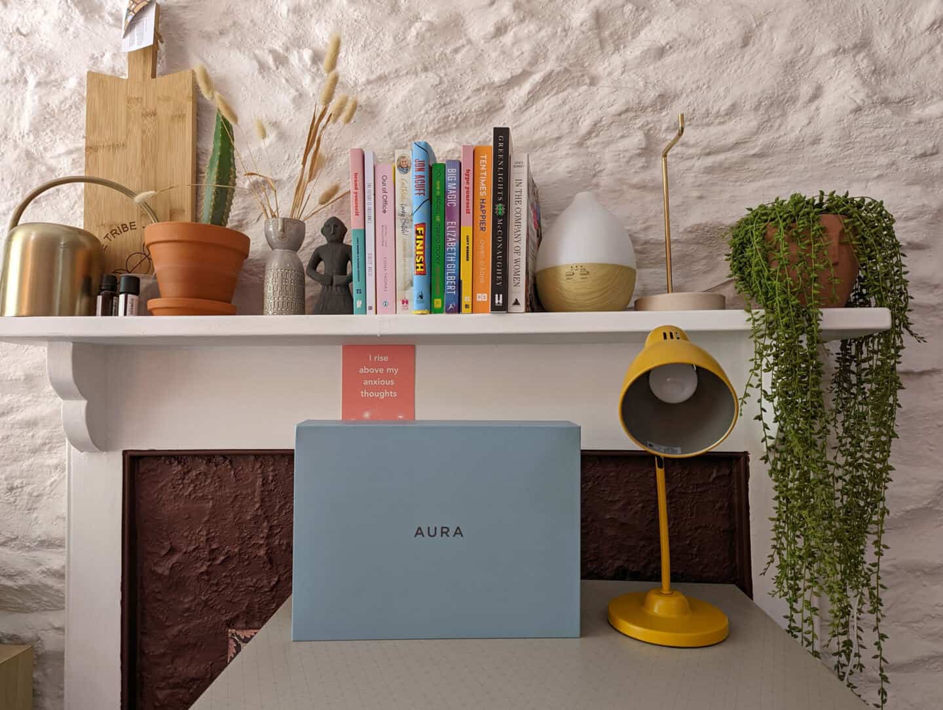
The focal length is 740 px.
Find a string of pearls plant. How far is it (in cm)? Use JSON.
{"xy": [826, 418], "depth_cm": 87.7}
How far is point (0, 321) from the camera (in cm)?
88.6
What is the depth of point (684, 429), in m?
0.827
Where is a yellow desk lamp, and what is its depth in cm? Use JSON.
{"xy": [672, 427], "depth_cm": 83.4}
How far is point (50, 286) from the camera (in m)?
0.925
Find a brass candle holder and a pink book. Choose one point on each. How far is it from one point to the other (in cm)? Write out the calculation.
Brass candle holder: at (672, 294), depth ~ 88.8 cm
Pink book: at (466, 228), depth ~ 89.2 cm
Gap across the image ~ 26.0 cm
Depth gap = 89.2 - 88.8 = 0.4 cm
Distance = sqrt(gap across the image**2 + depth gap**2) = sqrt(26.0**2 + 0.4**2) = 26.0 cm
